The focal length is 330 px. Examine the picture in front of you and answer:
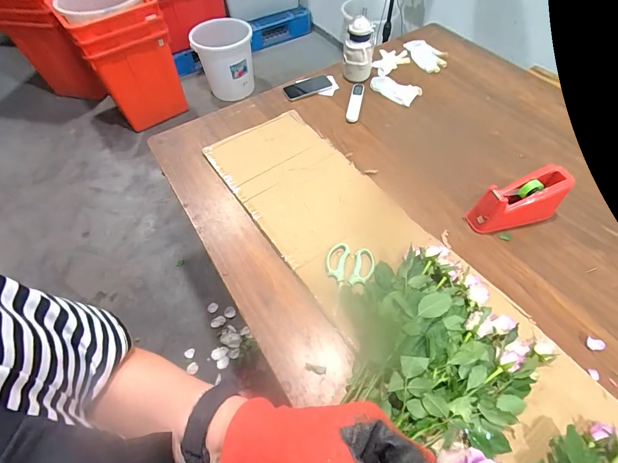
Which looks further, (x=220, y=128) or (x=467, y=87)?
(x=467, y=87)

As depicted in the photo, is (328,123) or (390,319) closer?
(390,319)

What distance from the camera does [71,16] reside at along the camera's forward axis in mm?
1781

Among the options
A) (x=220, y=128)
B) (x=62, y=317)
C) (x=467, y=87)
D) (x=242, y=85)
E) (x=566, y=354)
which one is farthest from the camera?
(x=242, y=85)

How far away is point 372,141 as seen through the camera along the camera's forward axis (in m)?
1.00

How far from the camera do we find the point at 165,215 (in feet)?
5.62

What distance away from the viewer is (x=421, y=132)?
1033mm

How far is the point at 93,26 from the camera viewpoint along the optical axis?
179.6 centimetres

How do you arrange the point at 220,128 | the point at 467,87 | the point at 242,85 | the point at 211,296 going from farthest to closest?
the point at 242,85, the point at 211,296, the point at 467,87, the point at 220,128

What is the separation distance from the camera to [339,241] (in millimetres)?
749

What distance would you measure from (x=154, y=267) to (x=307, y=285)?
1.15 m

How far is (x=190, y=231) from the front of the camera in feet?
5.31

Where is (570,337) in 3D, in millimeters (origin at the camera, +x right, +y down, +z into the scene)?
(506, 205, 637)

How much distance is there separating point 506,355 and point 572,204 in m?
0.53

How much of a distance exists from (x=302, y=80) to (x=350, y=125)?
31.0cm

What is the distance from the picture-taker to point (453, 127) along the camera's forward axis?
1056 mm

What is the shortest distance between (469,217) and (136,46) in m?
2.32

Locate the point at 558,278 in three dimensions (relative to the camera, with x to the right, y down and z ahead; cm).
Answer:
(54.3, 10.3, 71.7)

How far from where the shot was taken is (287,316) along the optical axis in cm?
65.7

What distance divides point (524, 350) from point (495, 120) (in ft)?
2.60

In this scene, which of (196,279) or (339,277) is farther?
(196,279)

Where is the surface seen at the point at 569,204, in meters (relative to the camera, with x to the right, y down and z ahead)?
(0.670, -0.068, 0.848)

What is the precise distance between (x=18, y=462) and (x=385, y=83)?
4.367 ft
